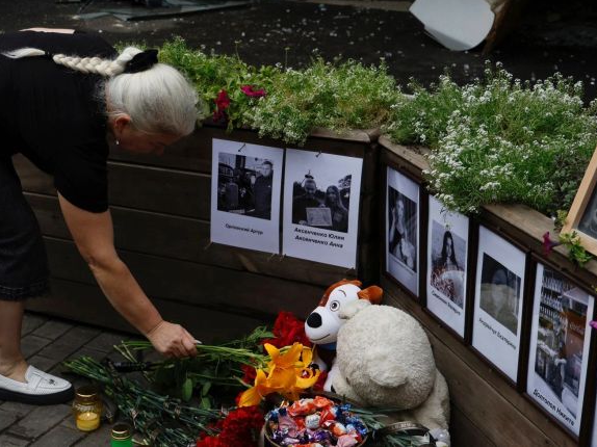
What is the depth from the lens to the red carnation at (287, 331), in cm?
352.7
